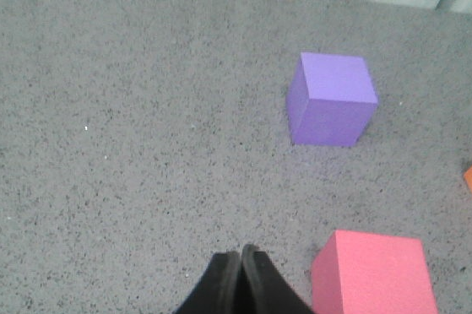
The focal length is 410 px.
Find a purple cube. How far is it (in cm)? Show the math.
Location: (331, 96)
Endpoints: (328, 144), (335, 55)
Span in the image = sqrt((335 - 328)**2 + (144 - 55)**2) = 89 px
True span ~ 8.2 cm
Distance = focal length * true span / span in the image = 410 * 8.2 / 89 = 37.8 cm
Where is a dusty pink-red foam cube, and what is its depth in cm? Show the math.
Location: (374, 295)
Endpoints: (313, 285), (433, 295)
Span in the image = sqrt((433 - 313)**2 + (295 - 285)**2) = 120 px
True span ~ 8.0 cm
Distance = focal length * true span / span in the image = 410 * 8.0 / 120 = 27.3 cm
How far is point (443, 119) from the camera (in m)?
0.443
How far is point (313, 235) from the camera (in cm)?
33.8
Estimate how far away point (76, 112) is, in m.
0.379
